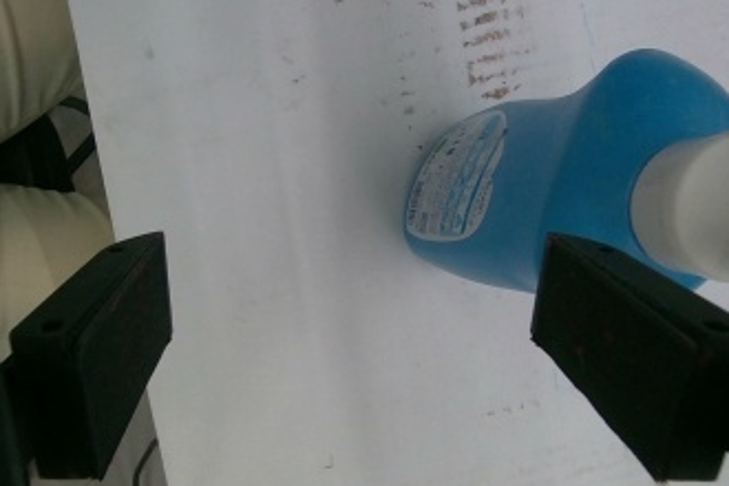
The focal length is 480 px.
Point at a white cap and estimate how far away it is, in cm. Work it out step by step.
Location: (705, 184)
Edge pixels: (703, 140), (703, 275)
Apparent size = 275 - 140 = 135 px
True size ≈ 2.9 cm
Distance = focal length * true size / apparent size = 480 * 2.9 / 135 = 10.3 cm
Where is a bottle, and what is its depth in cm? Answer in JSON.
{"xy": [624, 164], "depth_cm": 11.9}
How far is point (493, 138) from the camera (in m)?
0.190
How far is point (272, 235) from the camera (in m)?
0.287
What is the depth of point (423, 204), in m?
0.250
